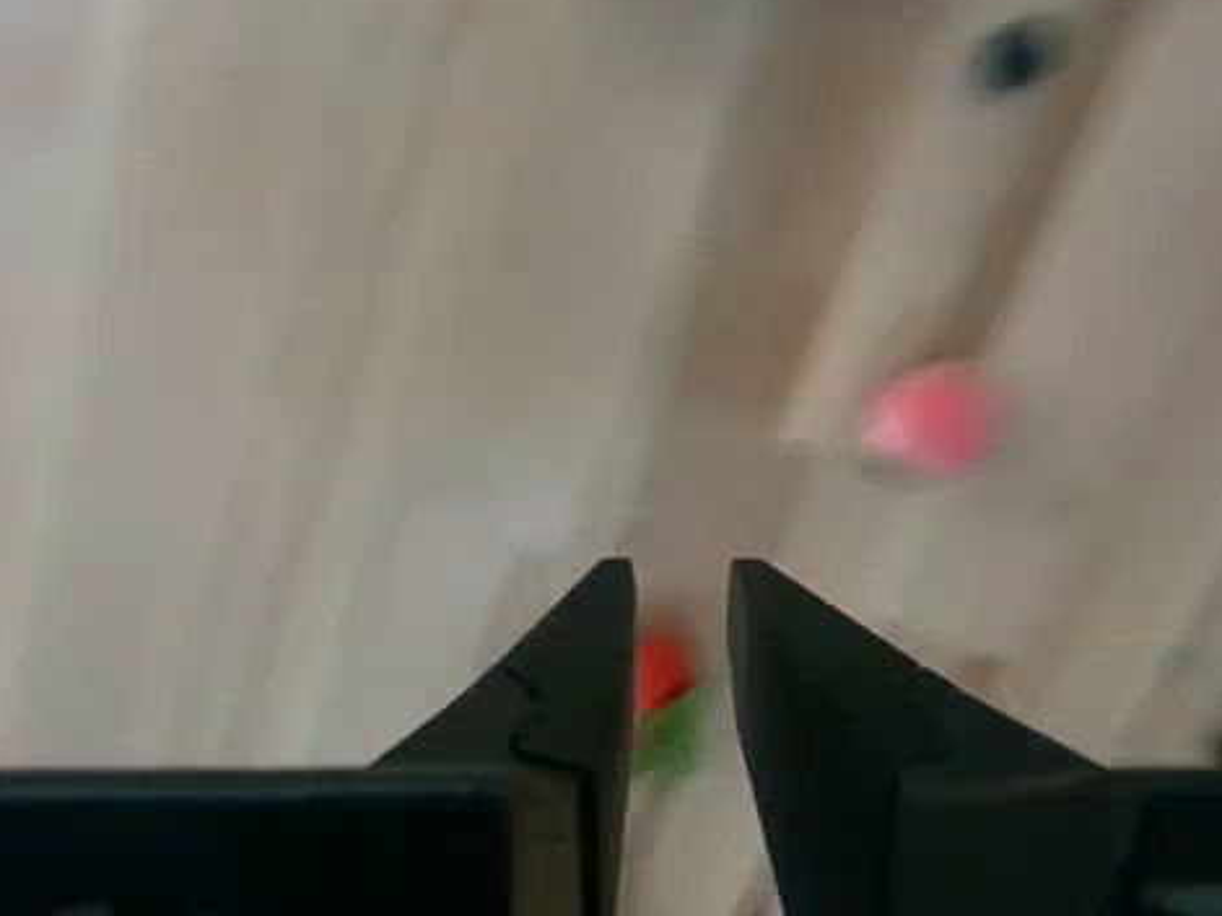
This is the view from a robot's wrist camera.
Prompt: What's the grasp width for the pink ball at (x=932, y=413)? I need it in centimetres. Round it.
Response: 4 cm

